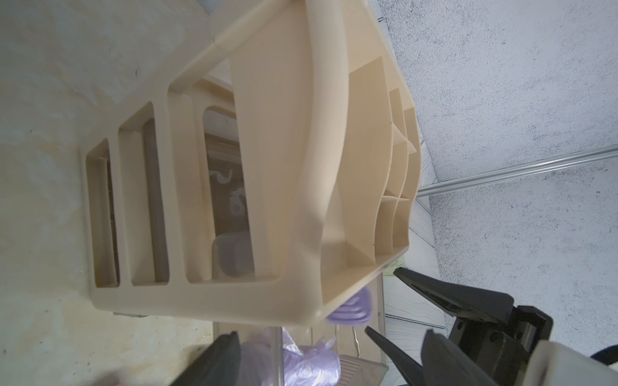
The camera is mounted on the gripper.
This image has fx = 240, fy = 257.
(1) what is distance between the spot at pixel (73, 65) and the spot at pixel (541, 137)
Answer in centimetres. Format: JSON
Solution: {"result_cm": 96.1}
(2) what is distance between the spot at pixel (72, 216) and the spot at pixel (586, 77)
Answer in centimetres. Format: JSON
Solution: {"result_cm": 87.1}
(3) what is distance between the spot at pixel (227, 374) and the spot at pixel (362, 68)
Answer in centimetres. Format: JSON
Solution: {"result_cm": 19.1}
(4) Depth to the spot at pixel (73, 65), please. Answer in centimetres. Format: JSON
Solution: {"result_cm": 26.4}
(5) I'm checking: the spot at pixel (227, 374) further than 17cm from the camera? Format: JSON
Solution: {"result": false}
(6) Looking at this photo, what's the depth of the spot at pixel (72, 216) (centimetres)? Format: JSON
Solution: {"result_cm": 23.7}
